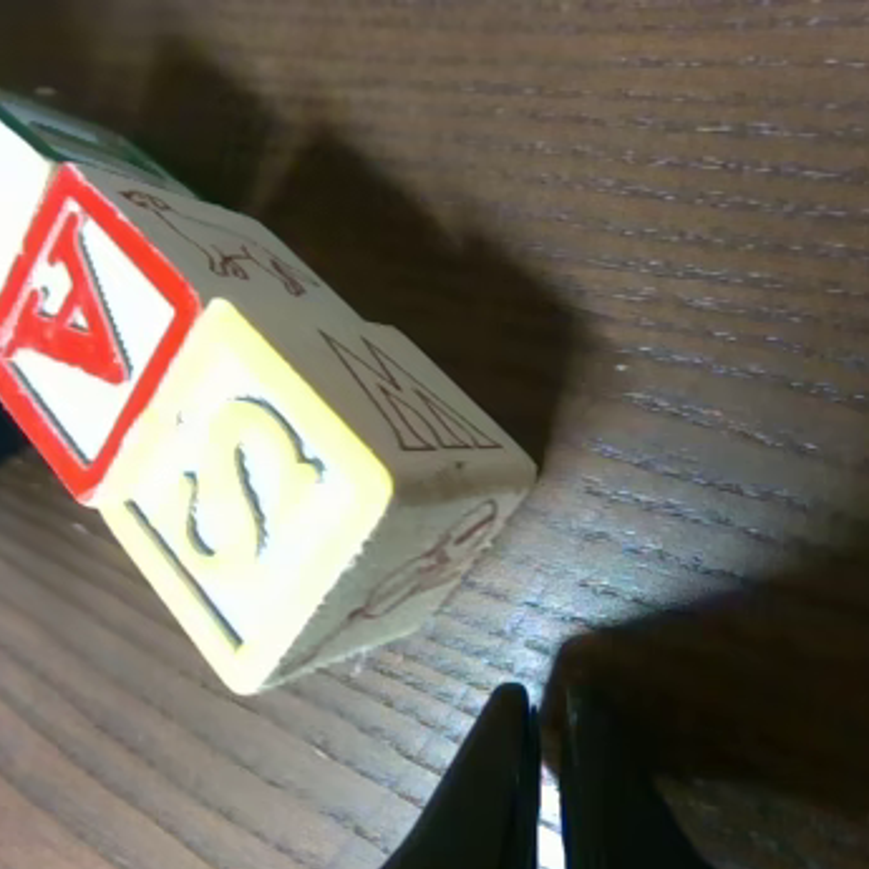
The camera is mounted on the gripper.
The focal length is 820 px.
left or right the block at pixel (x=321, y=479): left
